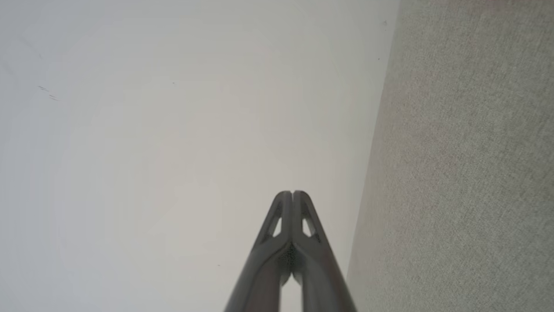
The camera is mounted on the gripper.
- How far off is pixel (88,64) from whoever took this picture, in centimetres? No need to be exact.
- Close to 53 centimetres.
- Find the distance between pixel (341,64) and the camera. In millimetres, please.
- The depth is 536 millimetres.
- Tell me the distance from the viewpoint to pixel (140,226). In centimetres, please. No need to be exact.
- Roughly 64 centimetres from the viewpoint.
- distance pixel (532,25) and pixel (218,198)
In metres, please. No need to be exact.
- Looks like 0.58 metres.
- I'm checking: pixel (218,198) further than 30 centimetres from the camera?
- yes
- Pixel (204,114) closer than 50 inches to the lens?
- yes
